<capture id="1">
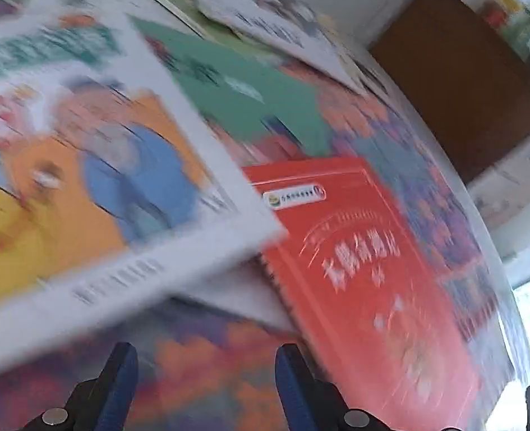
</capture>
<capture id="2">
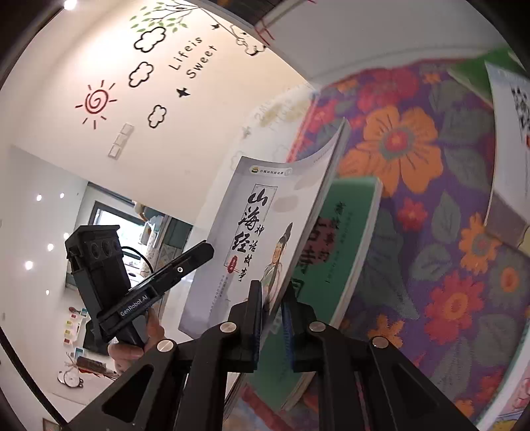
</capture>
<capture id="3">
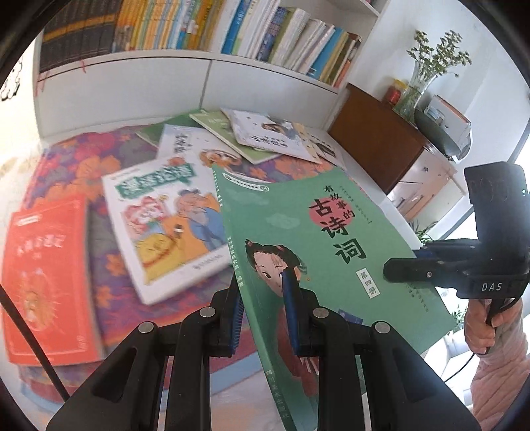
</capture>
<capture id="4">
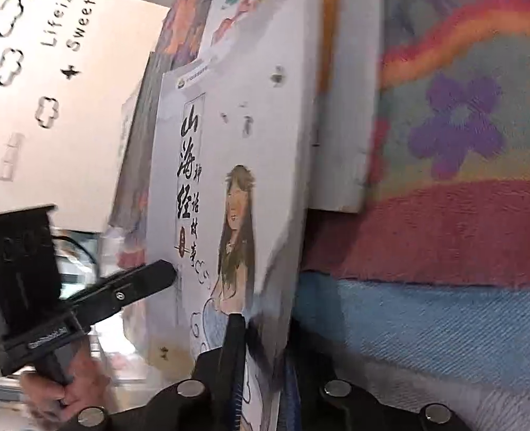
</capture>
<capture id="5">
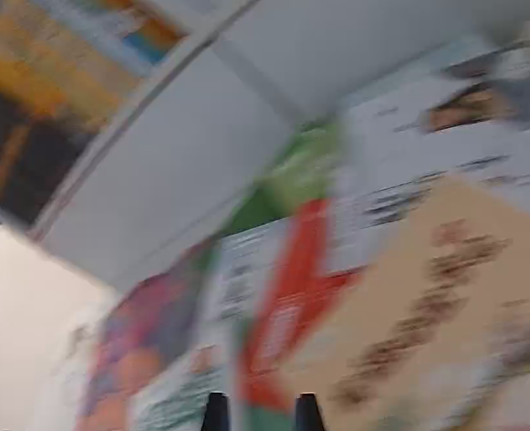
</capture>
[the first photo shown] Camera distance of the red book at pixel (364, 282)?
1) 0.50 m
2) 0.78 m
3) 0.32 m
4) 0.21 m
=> 4)
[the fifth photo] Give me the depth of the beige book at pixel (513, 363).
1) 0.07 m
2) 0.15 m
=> 2)
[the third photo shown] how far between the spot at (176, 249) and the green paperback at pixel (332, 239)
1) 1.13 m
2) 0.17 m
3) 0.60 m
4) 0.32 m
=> 2)
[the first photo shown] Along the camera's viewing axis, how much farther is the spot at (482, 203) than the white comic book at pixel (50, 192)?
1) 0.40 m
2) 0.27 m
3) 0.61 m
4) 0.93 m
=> 3)
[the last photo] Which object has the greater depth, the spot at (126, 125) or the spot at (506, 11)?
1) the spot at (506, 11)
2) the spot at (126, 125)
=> 2)
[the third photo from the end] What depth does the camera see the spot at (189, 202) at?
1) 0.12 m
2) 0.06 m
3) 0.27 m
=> 3)
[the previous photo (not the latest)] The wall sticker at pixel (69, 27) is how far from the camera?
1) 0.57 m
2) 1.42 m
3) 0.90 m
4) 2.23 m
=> 2)
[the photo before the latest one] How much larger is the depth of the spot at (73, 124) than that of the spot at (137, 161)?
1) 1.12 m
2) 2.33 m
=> 1)
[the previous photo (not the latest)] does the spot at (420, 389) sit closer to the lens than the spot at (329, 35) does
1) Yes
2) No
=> 1)
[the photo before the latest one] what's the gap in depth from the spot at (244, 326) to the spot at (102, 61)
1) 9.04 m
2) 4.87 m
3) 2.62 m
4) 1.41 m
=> 4)
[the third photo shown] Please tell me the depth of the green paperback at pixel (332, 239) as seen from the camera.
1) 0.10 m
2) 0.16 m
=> 2)
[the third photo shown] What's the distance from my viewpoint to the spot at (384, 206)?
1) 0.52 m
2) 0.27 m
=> 1)
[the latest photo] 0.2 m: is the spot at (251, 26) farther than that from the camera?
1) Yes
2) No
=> 1)
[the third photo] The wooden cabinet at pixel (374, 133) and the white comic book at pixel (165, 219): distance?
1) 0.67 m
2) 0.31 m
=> 1)
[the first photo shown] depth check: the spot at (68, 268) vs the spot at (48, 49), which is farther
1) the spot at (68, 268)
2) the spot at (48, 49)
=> 2)
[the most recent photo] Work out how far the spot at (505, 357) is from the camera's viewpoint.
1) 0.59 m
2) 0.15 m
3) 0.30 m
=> 2)
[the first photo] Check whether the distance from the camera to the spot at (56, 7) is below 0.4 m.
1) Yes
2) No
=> 1)
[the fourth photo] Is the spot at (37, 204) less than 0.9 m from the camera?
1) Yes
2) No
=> 2)
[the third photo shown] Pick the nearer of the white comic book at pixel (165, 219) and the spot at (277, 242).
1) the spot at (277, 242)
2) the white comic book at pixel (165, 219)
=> 1)
